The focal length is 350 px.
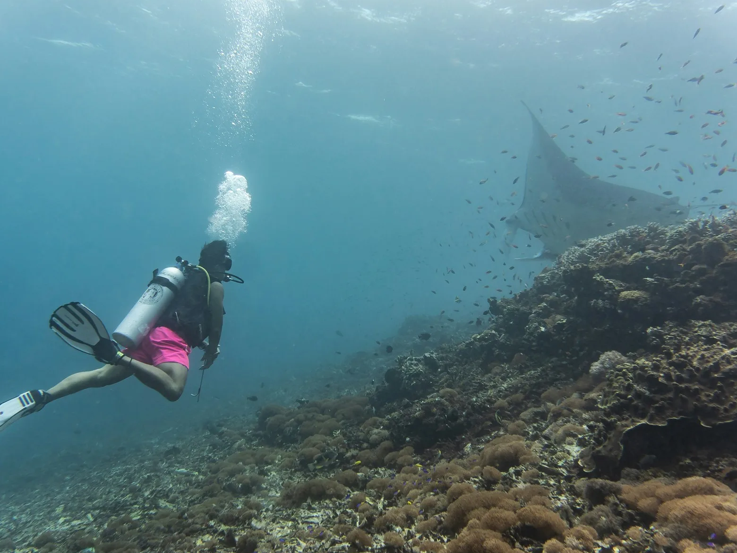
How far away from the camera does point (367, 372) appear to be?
1969cm

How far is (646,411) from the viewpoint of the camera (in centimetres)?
396

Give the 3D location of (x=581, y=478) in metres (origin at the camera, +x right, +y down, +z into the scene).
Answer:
(2.18, 2.09, 3.87)

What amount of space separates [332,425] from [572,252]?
29.2 feet

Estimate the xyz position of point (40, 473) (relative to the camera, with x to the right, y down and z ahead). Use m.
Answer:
(-13.64, 8.19, 13.61)

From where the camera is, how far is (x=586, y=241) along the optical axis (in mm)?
12073

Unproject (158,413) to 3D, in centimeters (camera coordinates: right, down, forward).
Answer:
(-1389, 900, 2215)

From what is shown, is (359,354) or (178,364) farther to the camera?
(359,354)

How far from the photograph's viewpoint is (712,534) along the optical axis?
93.0 inches

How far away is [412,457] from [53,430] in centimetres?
2901

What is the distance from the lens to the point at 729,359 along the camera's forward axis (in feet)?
13.7

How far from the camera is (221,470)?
25.5 feet

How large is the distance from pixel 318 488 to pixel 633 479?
12.8 ft

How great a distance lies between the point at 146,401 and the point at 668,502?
3124 cm

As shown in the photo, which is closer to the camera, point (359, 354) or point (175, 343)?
point (175, 343)

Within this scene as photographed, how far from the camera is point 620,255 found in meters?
8.59

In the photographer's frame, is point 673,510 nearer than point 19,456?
Yes

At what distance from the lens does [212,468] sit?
8.40 metres

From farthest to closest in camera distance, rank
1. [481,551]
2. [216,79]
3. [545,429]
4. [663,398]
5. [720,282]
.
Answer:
[216,79]
[720,282]
[545,429]
[663,398]
[481,551]

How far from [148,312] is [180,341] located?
2.29 ft

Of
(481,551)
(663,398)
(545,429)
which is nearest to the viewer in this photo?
(481,551)

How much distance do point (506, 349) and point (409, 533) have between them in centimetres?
692

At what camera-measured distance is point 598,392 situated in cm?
565
